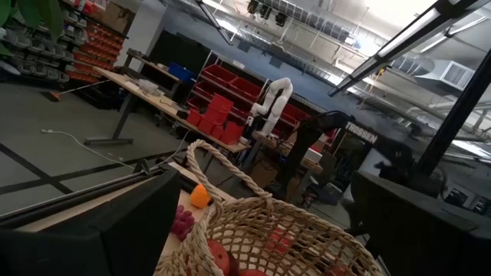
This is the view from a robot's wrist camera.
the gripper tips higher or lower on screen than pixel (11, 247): higher
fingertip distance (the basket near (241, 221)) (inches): 14.1
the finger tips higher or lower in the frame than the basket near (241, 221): higher
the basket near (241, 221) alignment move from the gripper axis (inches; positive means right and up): [-0.9, -9.1]
